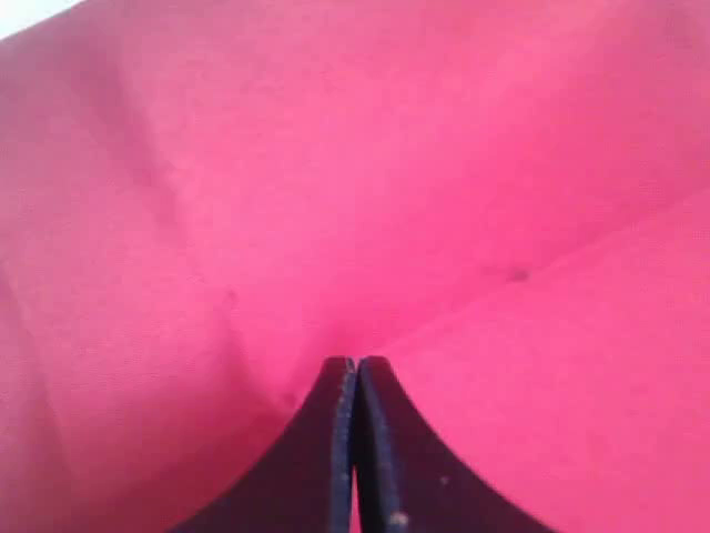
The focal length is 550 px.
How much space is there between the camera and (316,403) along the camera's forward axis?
0.094m

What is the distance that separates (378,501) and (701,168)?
0.147 metres

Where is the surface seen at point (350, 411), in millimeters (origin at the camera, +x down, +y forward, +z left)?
(28, 93, 1)

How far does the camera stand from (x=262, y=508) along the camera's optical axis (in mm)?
65

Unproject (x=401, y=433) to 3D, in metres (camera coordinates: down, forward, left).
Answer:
(0.029, 0.085, -0.007)

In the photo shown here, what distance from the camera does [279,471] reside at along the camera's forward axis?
74mm

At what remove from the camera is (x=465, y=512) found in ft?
0.211

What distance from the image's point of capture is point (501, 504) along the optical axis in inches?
2.62

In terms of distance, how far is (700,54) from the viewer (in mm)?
173

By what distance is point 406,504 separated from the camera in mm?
66

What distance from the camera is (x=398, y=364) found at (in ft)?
0.495

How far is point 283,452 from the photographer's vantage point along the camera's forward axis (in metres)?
0.079

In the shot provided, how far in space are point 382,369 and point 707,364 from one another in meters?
0.096

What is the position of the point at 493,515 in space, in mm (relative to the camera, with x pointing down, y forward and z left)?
(31, 64, -16)
